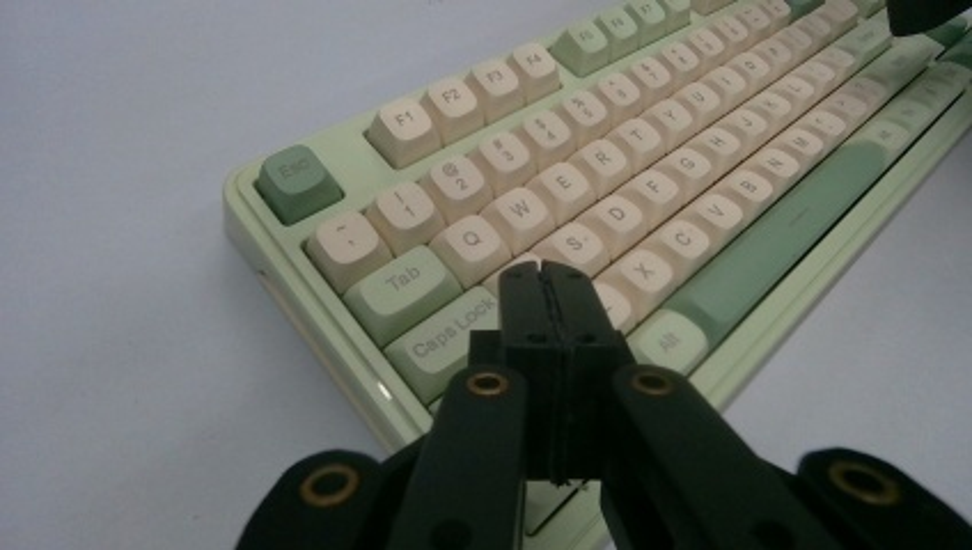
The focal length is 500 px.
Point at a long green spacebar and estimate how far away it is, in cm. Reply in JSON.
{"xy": [709, 303], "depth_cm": 14.0}
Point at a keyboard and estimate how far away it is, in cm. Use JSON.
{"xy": [686, 147], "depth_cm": 17.6}
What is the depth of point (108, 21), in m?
0.230
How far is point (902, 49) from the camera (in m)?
0.228
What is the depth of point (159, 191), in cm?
17.9
